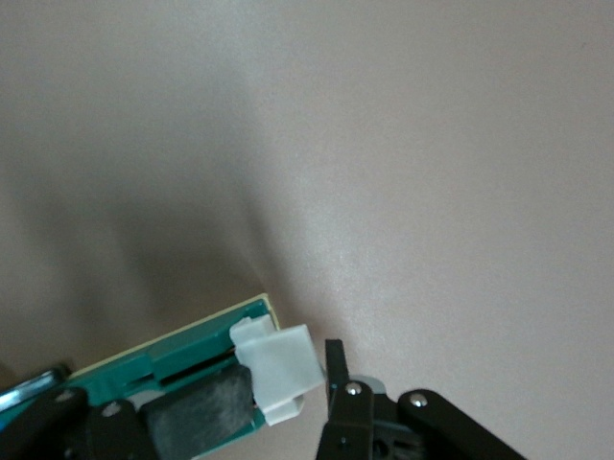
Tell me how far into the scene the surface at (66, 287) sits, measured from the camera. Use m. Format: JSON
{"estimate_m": 0.177}
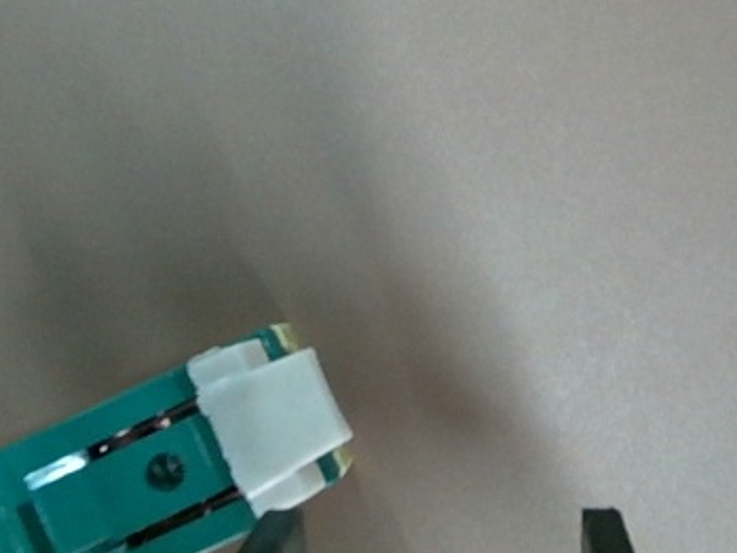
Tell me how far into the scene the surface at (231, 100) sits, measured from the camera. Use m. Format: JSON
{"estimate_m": 0.241}
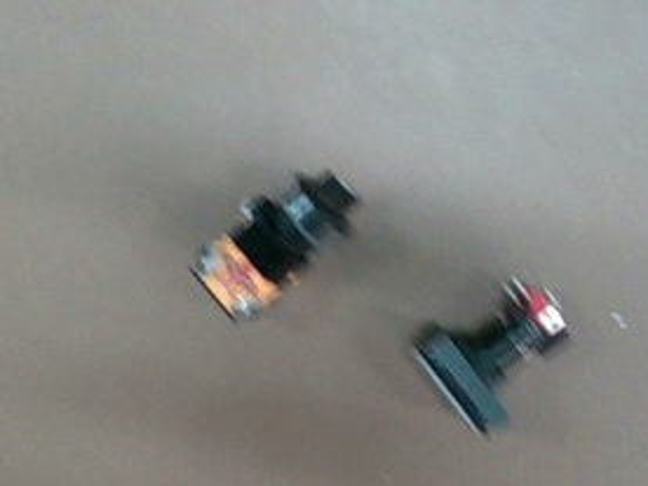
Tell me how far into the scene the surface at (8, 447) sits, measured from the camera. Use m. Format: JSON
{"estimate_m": 0.460}
